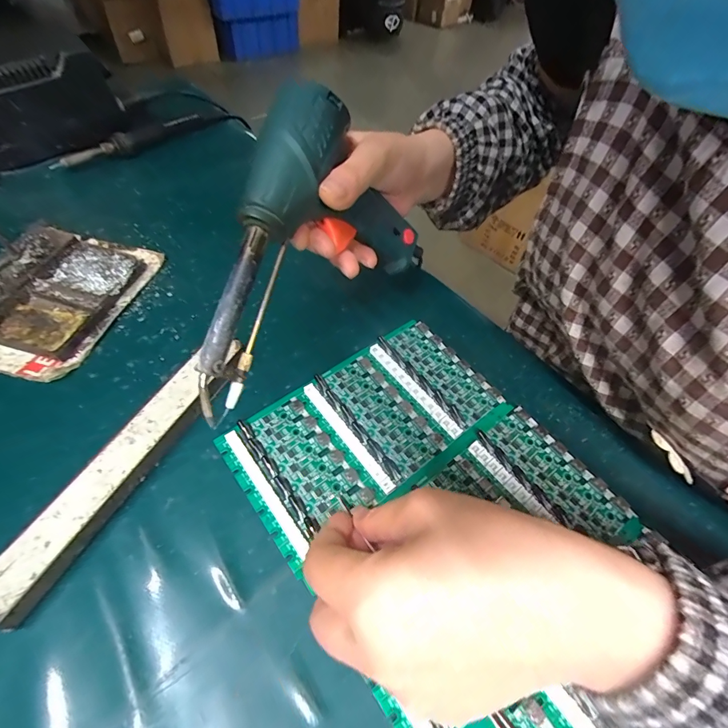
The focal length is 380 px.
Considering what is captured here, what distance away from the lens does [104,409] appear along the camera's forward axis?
0.881 feet

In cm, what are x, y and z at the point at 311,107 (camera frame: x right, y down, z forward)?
(-2.9, -14.0, 20.7)

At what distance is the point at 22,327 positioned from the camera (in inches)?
11.53

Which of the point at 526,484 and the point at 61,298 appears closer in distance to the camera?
the point at 526,484

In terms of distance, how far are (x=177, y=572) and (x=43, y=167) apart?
1.501 feet

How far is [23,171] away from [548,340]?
1.870 feet

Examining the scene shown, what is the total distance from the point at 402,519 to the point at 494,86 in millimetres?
365

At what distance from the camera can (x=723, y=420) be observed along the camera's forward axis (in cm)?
17.6

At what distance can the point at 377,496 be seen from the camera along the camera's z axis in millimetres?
244

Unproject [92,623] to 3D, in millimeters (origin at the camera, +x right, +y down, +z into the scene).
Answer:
(-143, 136, 199)

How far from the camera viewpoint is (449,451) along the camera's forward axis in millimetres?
264

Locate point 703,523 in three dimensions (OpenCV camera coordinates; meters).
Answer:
(0.217, 0.102, 0.242)

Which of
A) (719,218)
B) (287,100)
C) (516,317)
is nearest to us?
(719,218)

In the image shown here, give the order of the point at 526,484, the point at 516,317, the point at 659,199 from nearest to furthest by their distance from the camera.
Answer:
the point at 659,199
the point at 526,484
the point at 516,317

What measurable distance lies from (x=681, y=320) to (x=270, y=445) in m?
0.242

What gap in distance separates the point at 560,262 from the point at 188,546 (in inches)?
11.01

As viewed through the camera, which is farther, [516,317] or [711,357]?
[516,317]

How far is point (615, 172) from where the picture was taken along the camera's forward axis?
0.196m

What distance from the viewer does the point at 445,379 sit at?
298 millimetres

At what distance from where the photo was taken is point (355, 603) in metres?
0.141

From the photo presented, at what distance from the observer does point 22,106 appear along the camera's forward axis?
38.8cm

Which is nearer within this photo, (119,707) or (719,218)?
(719,218)

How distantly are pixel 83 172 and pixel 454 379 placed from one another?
0.456 meters
